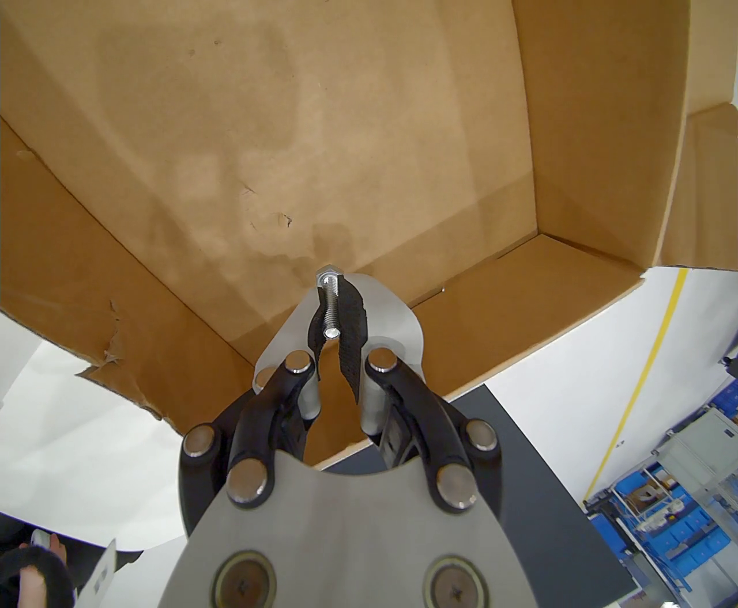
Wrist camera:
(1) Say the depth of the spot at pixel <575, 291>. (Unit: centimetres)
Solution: 13.6 cm
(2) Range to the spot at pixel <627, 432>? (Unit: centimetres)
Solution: 287.0 cm
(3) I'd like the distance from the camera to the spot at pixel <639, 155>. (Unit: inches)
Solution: 3.9 in
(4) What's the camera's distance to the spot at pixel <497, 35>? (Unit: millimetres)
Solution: 111 mm
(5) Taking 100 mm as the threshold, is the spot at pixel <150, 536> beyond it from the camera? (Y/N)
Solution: Y
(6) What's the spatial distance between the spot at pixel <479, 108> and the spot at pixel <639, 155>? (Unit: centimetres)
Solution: 7.0 cm
